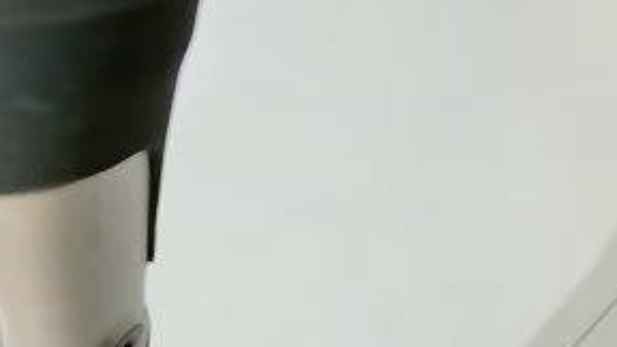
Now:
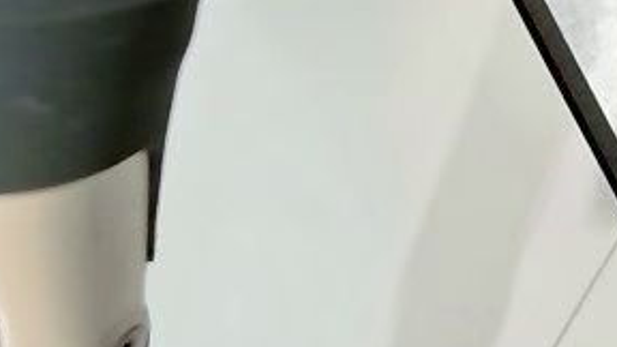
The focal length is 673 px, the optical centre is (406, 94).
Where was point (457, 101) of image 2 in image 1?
[583, 10]
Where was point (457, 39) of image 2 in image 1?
out of view
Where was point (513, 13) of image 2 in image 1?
out of view
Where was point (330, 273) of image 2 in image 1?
[435, 154]
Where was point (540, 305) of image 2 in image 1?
out of view
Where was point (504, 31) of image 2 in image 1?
out of view
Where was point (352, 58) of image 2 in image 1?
out of view
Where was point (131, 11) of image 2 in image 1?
on the gripper
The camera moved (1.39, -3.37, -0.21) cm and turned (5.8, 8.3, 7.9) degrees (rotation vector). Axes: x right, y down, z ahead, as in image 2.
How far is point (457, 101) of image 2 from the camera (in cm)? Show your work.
In image 1: (583, 10)
Lens distortion: small
With the camera's turn undone = (583, 10) rotated by (-5.8, -8.3, -7.9) degrees = (473, 64)
Disparity in y = 64 - 101 = -37 px
Pixels from centre = 64 - 94 = -30 px
Depth = (focal length × move down - pixels from centre × move ahead) / disparity = (673 × (-3.37) - (-30) × (-0.21)) / (-37) = (-2268.01 - 6.3) / (-37) = -2274.31 / (-37) = 61.5 cm
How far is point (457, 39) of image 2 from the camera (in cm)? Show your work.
In image 1: out of view, so can't triangulate
Depth by eye ≈ 64.3 cm
